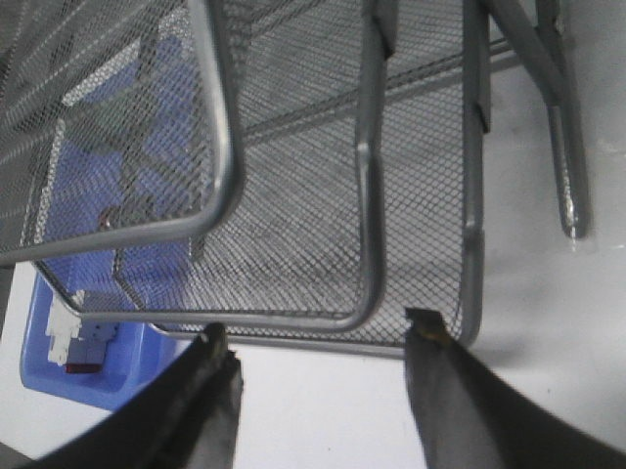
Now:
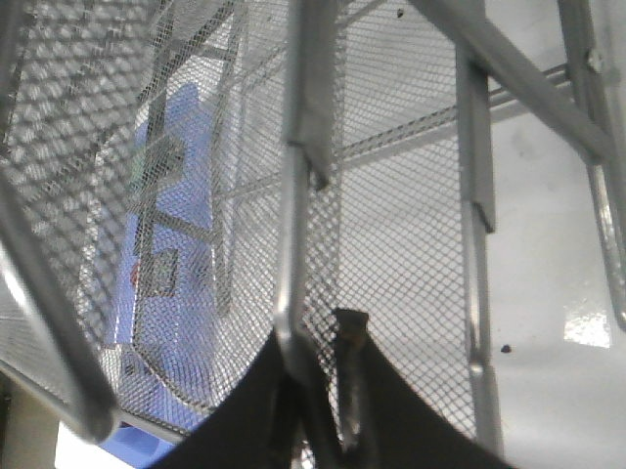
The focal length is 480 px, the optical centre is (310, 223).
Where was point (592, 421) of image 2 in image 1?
[539, 310]
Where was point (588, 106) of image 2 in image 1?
[554, 56]
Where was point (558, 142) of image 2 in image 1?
[523, 95]
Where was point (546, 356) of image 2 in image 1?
[504, 264]
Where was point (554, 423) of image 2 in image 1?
[508, 316]
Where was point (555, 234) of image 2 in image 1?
[516, 168]
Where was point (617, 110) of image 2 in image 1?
[572, 69]
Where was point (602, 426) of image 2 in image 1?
[547, 313]
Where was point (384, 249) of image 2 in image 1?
hidden
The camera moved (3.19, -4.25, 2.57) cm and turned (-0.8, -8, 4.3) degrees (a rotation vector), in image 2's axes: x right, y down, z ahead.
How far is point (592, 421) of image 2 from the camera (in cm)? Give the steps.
Same point in image 1: (539, 310)
Lens distortion: small
Corrected for the turn = (539, 310) rotated by (0.8, 8, -4.3) degrees = (633, 289)
Disparity in y = 289 - 421 = -132 px
Pixels from centre = 289 - 223 = 66 px
Depth = (focal length * move down - pixels from centre * move ahead) / disparity = (480 * (-4.25) - 66 * 2.57) / (-132) = (-2040 - 169.62) / (-132) = -2209.62 / (-132) = 16.7 cm
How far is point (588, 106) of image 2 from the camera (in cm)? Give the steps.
Same point in image 1: (554, 56)
Lens distortion: small
Corrected for the turn = (554, 56) rotated by (0.8, 8, -4.3) degrees = (632, 12)
Disparity in y = 12 - 106 = -94 px
Pixels from centre = 12 - 223 = -211 px
Depth = (focal length * move down - pixels from centre * move ahead) / disparity = (480 * (-4.25) - (-211) * 2.57) / (-94) = (-2040 - (-542.27)) / (-94) = -1497.73 / (-94) = 15.9 cm
